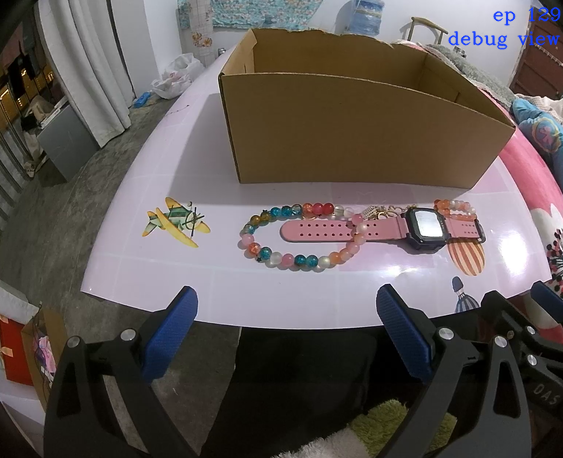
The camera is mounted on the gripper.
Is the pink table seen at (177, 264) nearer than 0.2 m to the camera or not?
Yes

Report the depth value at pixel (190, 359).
0.526 m

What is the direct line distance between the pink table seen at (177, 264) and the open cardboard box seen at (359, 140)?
0.184 m

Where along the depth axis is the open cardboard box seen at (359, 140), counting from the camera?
0.167 m

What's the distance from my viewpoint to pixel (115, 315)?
0.563 m

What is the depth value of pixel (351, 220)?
0.189 m

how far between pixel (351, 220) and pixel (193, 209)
0.145 m

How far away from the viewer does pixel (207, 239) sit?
0.186 m

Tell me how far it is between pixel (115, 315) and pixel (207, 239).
0.685 m

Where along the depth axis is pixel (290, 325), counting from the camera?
0.153 m

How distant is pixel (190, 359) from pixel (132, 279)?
0.505 m

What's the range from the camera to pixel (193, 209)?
0.202 m

